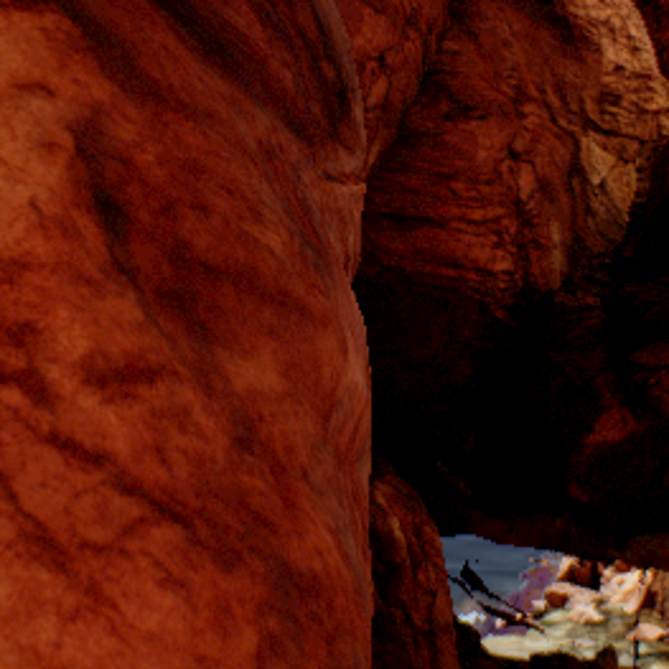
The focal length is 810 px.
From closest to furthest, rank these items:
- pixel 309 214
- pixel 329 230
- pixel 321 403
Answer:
pixel 321 403 < pixel 309 214 < pixel 329 230

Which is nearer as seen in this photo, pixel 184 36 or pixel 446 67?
pixel 184 36

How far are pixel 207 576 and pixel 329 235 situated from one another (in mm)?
6140

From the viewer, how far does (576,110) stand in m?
23.5

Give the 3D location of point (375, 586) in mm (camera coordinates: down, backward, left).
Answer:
(4717, -16678, -750)

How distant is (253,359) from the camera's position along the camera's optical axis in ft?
28.4

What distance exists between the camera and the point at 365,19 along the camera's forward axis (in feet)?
62.1

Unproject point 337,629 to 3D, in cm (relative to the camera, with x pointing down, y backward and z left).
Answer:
(275, -832, -1)

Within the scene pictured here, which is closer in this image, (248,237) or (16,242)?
(16,242)

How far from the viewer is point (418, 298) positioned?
21.4 metres

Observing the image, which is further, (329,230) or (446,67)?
(446,67)

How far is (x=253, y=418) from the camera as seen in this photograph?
27.9ft

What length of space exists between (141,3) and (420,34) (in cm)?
1338

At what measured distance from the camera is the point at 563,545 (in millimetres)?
21761

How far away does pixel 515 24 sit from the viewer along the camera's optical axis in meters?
22.5

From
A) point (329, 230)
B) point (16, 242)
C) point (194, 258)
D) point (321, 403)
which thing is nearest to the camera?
point (16, 242)

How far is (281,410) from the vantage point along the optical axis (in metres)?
8.90

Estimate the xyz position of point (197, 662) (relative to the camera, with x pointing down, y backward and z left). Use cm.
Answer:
(262, -713, 114)

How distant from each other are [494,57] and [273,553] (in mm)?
17782

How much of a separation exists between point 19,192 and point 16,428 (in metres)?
2.01

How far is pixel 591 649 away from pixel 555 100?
1399 inches

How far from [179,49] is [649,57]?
2220cm

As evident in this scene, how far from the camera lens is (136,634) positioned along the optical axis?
22.5ft
